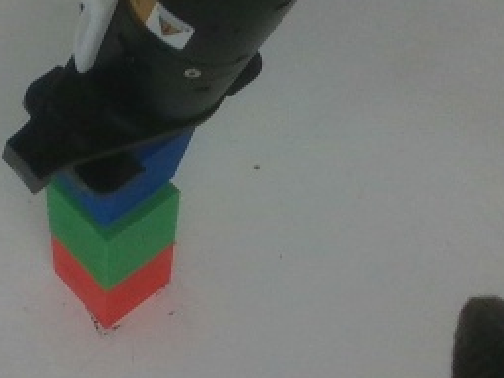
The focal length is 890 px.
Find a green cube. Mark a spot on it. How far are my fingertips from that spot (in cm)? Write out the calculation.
Where the fingertips would meet: at (189, 362), depth: about 11.9 cm
Green cube: at (119, 249), depth: about 44.9 cm
Forward = object depth - fingertip depth = 44.9 - 11.9 = 33.0 cm
Right of the fingertips: about -2.5 cm
Down from the fingertips: about 2.2 cm
Straight-line distance = sqrt(forward^2 + right^2 + down^2) = sqrt(33.0^2 + (-2.5)^2 + 2.2^2) = 33.2 cm
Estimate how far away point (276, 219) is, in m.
0.56
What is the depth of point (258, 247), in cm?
54.9
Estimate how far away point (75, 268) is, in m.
0.49
